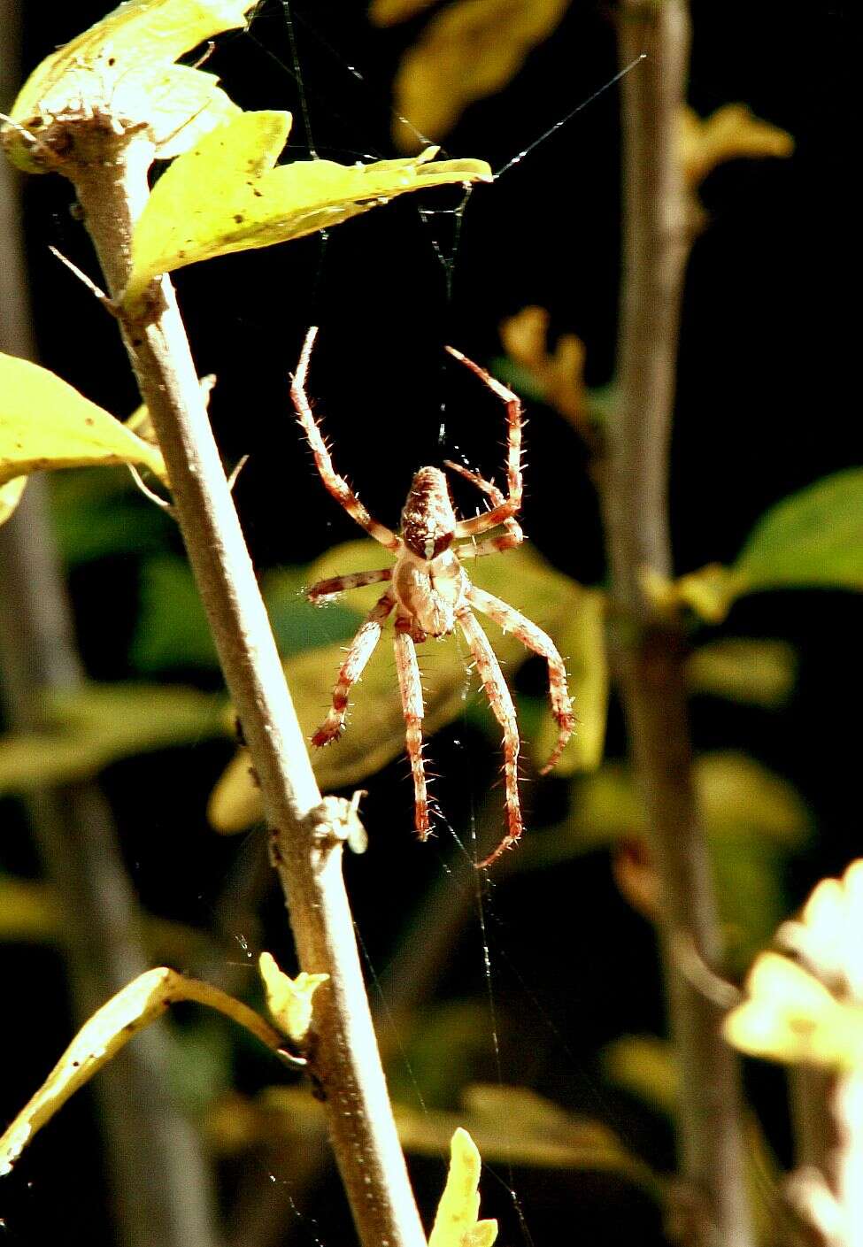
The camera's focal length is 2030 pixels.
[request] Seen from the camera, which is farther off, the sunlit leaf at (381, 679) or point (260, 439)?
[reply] point (260, 439)
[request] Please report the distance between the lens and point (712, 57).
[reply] 16.7 cm
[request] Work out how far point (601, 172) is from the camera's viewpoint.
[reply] 18.1 cm
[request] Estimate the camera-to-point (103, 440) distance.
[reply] 8.5 cm
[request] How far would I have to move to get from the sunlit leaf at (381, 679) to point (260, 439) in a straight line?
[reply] 4.4 cm
